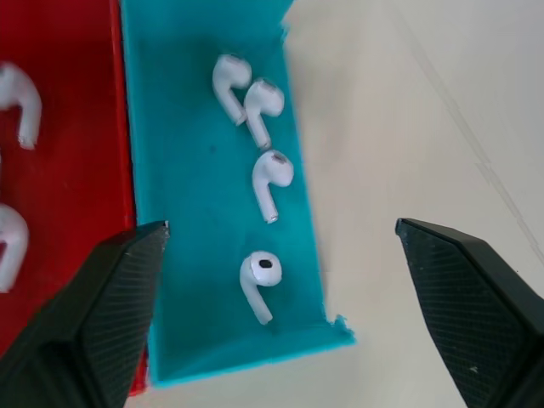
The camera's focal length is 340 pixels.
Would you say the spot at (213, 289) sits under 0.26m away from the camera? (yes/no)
Yes
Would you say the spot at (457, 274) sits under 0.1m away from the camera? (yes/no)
Yes
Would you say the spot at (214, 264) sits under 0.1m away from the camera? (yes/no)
No
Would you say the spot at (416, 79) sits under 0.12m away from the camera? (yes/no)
No
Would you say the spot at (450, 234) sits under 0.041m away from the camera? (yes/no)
No
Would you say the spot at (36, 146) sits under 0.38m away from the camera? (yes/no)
Yes
